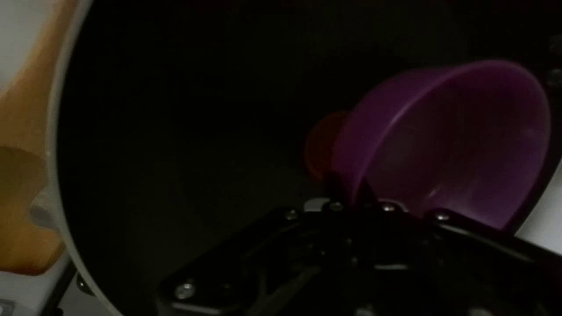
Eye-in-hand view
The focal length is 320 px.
Is the purple bowl at pixel 465,140 less than 8.4 centimeters away from where the picture was taken? Answer yes or no. Answer: No.
How far from the camera would you say the dark pan at pixel 188,131 is? Roughly is fine. Answer: Around 16 centimeters.
Judging by depth only, is the surface at 339,20 nearer to the viewer than the surface at 531,236? Answer yes or no. Answer: Yes.
Please tell me the depth of the surface at 121,195 as seen from the camera. Roughly is fine. Answer: Around 14 centimeters.
Does the surface at 41,271 sit beyond the 10 centimeters mark from the camera? Answer yes or no. Answer: Yes.
